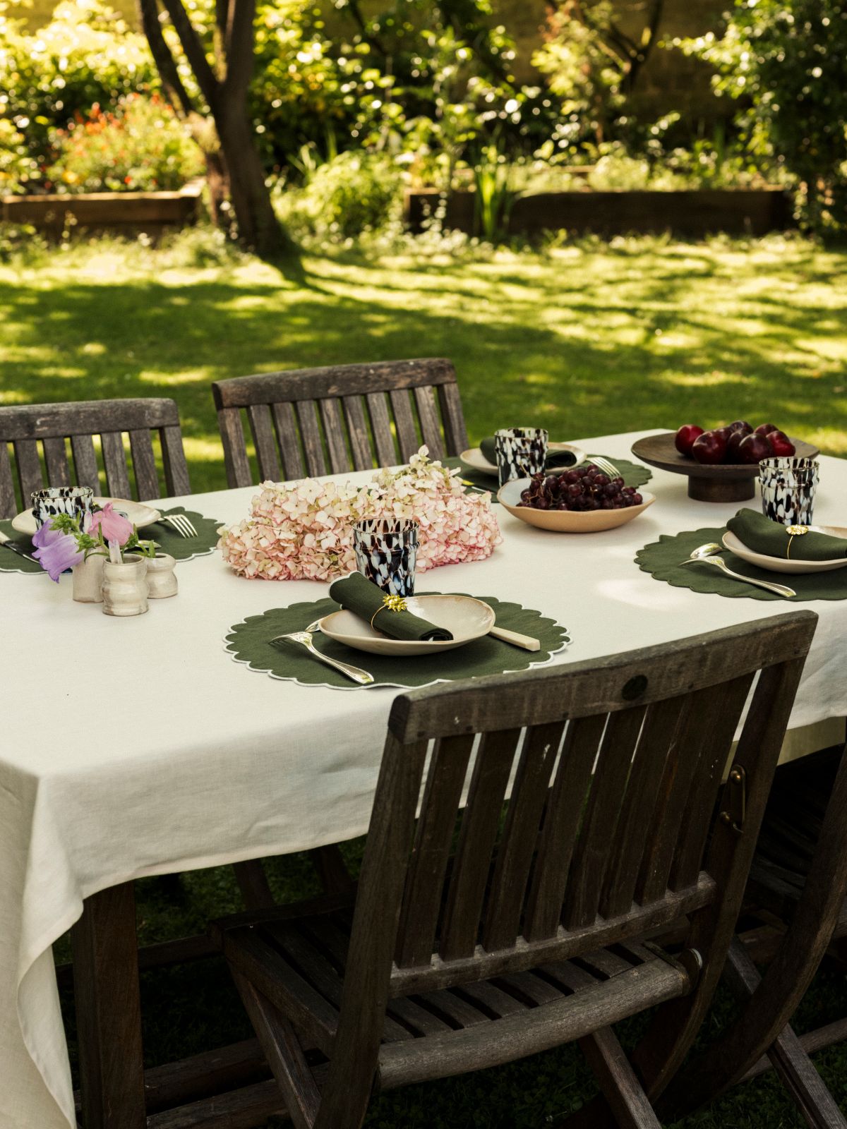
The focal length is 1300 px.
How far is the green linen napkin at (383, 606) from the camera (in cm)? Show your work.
Edges: (341, 578), (437, 641)
True size ≈ 18.1 cm
Size in pixels = √((437 - 341)² + (641 - 578)²) = 115 px
Distance = focal length × true size / size in pixels = 1300 × 18.1 / 115 = 204.6 cm
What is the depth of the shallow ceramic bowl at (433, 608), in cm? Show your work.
Edges: (322, 633), (495, 615)
True size ≈ 27.8 cm
Size in pixels = √((495 - 322)² + (633 - 615)²) = 174 px
Distance = focal length × true size / size in pixels = 1300 × 27.8 / 174 = 207.7 cm
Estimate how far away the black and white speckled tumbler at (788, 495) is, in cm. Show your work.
Edges: (788, 457), (788, 526)
True size ≈ 13.4 cm
Size in pixels = 526 - 457 = 69 px
Distance = focal length × true size / size in pixels = 1300 × 13.4 / 69 = 252.5 cm
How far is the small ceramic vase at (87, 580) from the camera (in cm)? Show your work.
Edges: (93, 551), (87, 603)
True size ≈ 8.9 cm
Size in pixels = √((93 - 87)² + (603 - 551)²) = 52 px
Distance = focal length × true size / size in pixels = 1300 × 8.9 / 52 = 222.5 cm
